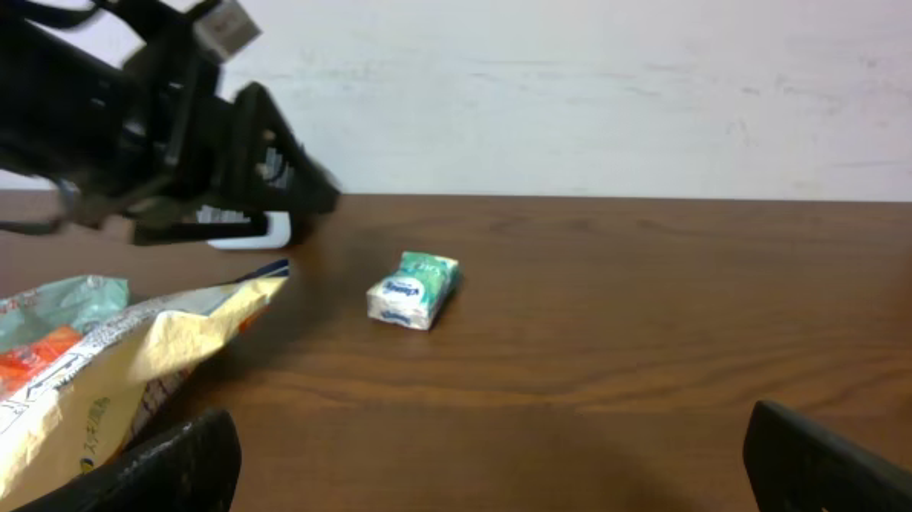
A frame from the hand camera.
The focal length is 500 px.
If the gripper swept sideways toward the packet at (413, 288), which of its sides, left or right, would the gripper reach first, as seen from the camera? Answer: right
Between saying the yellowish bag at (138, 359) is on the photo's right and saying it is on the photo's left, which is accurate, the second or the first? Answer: the second
